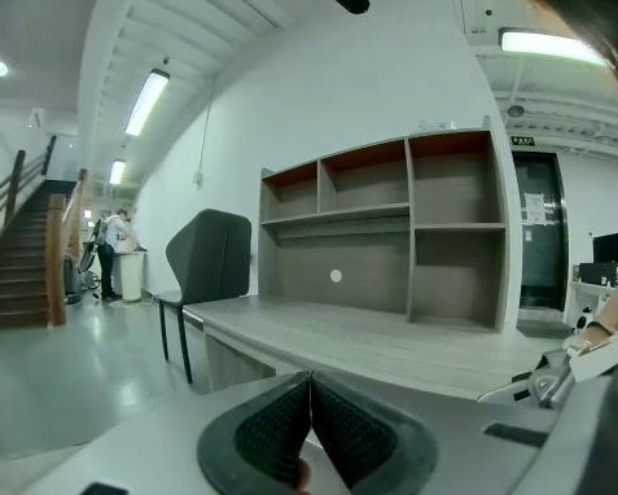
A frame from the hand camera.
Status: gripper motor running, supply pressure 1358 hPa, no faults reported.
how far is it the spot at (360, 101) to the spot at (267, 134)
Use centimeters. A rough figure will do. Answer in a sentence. From the spot at (360, 101) to the spot at (267, 134) it is 56 cm.
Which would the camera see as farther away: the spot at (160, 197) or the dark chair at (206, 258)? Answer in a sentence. Of the spot at (160, 197) and the dark chair at (206, 258), the camera is farther from the spot at (160, 197).
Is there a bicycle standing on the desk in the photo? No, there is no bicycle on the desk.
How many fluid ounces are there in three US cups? 24 fluid ounces
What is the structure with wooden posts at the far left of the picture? It is a staircase.
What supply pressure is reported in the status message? 1358 hPa
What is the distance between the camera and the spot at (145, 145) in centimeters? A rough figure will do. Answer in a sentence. The range from the camera to the spot at (145, 145) is 255 cm.
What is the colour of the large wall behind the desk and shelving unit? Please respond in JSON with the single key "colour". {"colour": "white"}
